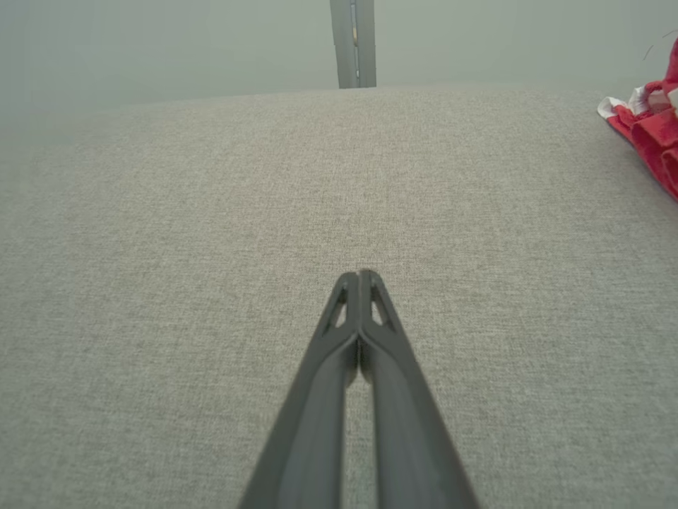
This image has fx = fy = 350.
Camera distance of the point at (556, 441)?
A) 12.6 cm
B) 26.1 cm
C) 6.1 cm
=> A
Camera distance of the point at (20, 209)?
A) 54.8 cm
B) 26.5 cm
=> B
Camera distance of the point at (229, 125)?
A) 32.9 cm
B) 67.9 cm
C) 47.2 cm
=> A
